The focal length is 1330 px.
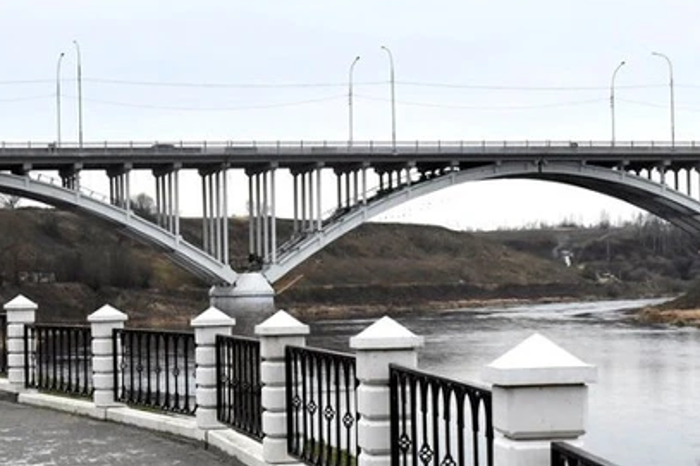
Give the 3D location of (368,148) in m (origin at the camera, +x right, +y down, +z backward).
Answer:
(0.75, -3.33, -53.32)

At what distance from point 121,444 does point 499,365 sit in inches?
314

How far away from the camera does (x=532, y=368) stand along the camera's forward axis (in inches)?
180

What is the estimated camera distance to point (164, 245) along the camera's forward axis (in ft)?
167

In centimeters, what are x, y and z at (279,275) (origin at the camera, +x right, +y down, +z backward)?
(-277, 170, -5229)

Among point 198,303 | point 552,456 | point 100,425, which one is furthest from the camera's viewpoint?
point 198,303

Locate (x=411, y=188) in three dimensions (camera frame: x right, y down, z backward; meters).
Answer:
(2.46, -1.77, -53.43)

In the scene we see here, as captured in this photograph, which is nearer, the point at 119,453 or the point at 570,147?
the point at 119,453

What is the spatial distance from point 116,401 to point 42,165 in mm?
38818

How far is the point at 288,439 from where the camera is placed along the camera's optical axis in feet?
31.0

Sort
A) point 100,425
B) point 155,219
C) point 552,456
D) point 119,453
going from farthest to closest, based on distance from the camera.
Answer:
point 155,219 > point 100,425 > point 119,453 > point 552,456

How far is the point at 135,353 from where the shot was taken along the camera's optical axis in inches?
546

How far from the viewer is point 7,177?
166 feet

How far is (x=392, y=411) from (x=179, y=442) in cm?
539

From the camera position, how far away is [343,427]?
344 inches

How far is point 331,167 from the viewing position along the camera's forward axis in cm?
5445

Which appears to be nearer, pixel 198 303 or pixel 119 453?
pixel 119 453

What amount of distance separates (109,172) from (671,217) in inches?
953

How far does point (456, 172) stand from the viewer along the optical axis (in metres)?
54.2

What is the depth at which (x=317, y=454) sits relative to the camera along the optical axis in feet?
30.2

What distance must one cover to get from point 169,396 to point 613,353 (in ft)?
142

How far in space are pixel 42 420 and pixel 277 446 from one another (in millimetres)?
5433
